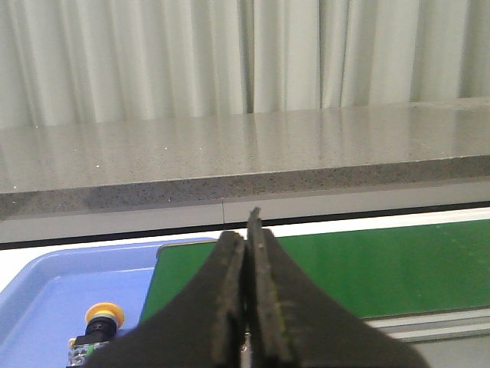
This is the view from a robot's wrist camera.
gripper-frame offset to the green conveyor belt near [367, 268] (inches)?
The gripper should go 4.8 in right, 5.9 in down and 8.5 in forward.

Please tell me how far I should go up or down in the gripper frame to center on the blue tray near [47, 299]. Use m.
For the arm to point straight at the blue tray near [47, 299], its up/down shift in the end effector's frame is 0.241 m down.

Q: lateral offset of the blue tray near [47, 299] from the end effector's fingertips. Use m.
Just about 0.239 m left.

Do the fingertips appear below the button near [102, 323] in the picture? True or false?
False.

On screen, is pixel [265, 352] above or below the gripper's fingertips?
In the shot, pixel [265, 352] is below the gripper's fingertips.

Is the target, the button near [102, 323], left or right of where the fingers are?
Left, I think.

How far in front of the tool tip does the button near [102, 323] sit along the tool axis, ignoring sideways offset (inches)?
8.0 in.

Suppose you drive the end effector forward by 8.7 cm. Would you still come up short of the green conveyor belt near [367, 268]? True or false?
true

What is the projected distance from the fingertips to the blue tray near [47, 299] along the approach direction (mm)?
Roughly 287 mm ahead of the tips.

